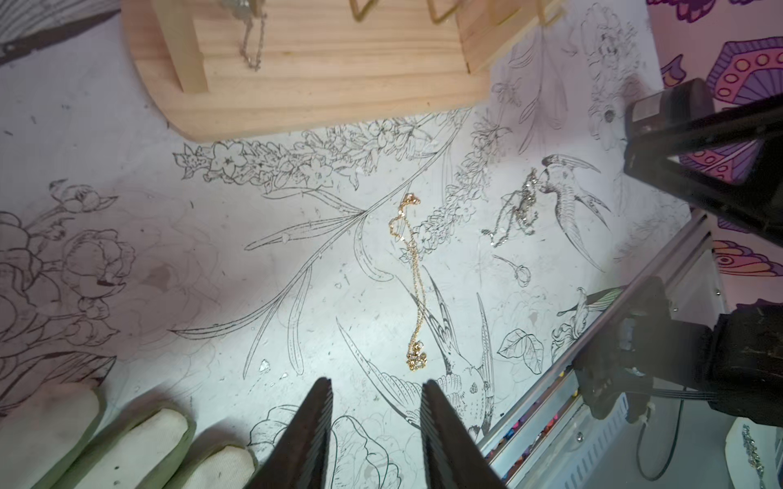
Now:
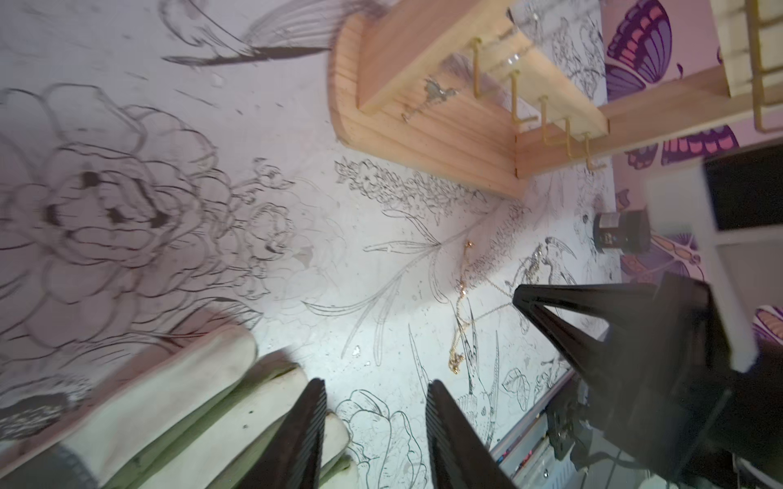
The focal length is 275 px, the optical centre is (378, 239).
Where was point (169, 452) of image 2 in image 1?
out of view
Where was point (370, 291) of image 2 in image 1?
[267, 295]
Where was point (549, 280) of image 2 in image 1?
[557, 211]
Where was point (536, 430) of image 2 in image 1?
[562, 390]
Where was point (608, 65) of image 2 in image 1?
out of view
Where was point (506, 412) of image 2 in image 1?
[509, 381]
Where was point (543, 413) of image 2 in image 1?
[570, 370]
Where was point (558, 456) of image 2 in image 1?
[597, 415]
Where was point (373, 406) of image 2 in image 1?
hidden
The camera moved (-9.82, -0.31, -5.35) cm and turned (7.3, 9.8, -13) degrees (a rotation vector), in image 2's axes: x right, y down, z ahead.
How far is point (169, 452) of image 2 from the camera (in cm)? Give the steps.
Same point in image 1: out of view, so can't triangulate
Depth by eye ≈ 12.9 cm
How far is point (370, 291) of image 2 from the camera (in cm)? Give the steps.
Same point in image 1: (267, 295)
Lens distortion: small
Corrected for the turn = (267, 295) rotated by (-7.3, -9.8, 13) degrees = (188, 304)
Disparity in x = 188 - 370 = -182 px
Pixels from centre = 188 - 378 = -190 px
Depth = (focal length · move right - pixels from centre · move ahead) / disparity = (275 · (-9.82) - (-190) · (-5.35)) / (-182) = (-2700.5 - 1016.5) / (-182) = -3717 / (-182) = 20.4 cm
